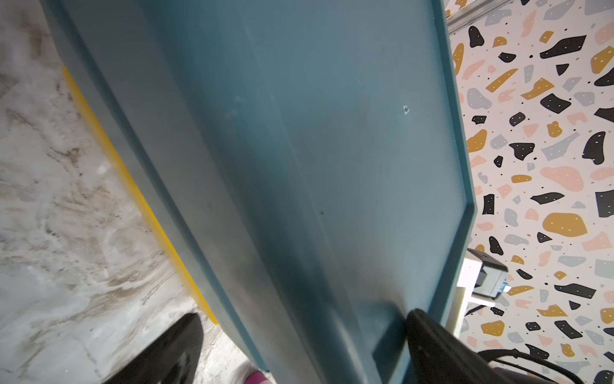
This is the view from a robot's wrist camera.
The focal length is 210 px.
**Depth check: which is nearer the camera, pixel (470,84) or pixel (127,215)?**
pixel (127,215)

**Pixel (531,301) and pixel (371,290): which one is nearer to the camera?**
pixel (371,290)

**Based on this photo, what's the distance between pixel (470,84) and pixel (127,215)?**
roughly 73.7 cm

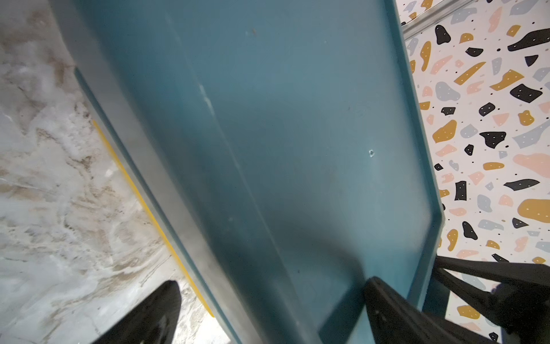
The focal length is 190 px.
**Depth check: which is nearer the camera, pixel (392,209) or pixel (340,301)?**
pixel (340,301)

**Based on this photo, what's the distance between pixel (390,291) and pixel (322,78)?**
roughly 8.9 cm

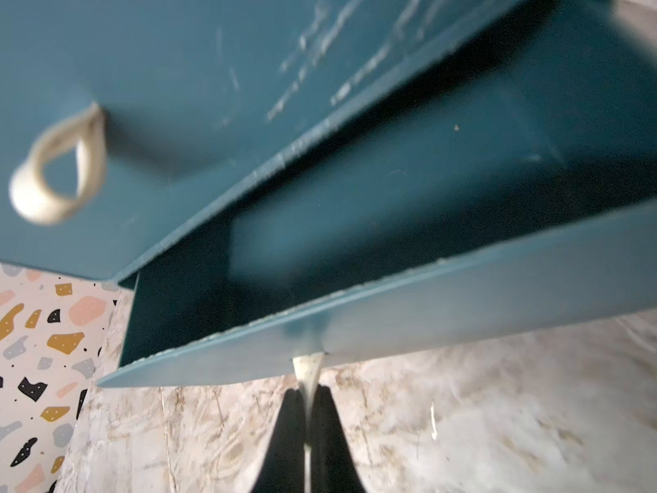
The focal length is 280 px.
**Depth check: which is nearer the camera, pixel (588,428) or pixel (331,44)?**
pixel (331,44)

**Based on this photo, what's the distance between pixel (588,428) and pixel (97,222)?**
roughly 22.0 cm

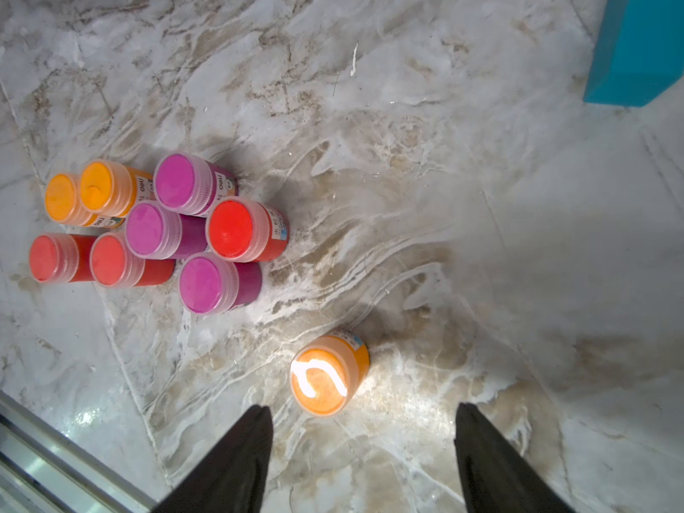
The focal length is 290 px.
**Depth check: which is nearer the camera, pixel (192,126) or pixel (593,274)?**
pixel (593,274)

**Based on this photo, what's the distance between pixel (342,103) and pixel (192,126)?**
roughly 11.5 cm

